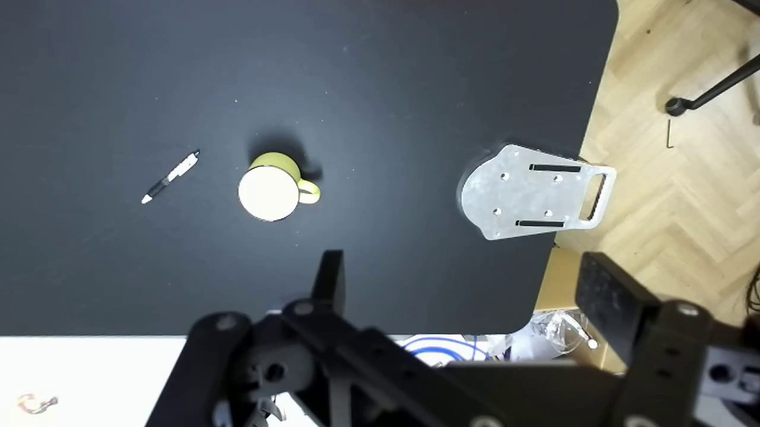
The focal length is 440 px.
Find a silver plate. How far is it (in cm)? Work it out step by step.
Location: (525, 195)
Opposite edges: (523, 235), (544, 152)
Size in pixels = sqrt((544 - 523)^2 + (235 - 152)^2) = 86 px
Real size: about 16.6 cm
Depth = focal length * real size / size in pixels = 440 * 16.6 / 86 = 84.9 cm
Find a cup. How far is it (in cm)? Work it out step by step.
Location: (274, 185)
Opposite edges: (248, 212), (299, 168)
Size in pixels = sqrt((299 - 248)^2 + (212 - 168)^2) = 67 px
Real size: about 10.8 cm
Depth = focal length * real size / size in pixels = 440 * 10.8 / 67 = 70.9 cm
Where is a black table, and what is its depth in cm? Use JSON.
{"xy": [385, 100], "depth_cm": 71.9}
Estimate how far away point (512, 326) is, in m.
0.966
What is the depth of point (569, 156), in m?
0.793
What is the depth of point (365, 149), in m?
0.752
